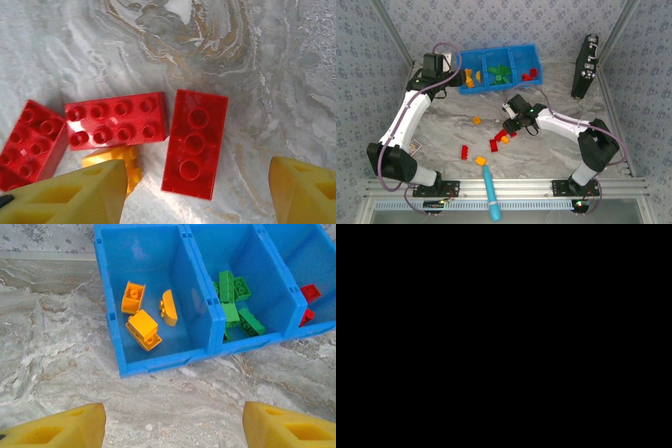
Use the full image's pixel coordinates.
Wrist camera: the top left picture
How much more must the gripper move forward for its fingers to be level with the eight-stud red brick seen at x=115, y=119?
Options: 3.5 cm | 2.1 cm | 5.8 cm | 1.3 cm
5.8 cm

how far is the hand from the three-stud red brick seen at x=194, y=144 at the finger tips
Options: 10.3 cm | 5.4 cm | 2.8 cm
5.4 cm

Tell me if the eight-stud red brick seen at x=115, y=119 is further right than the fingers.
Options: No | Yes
No

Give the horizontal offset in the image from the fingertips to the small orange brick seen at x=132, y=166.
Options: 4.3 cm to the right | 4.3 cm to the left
4.3 cm to the left

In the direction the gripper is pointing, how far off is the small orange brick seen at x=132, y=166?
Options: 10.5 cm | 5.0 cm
5.0 cm

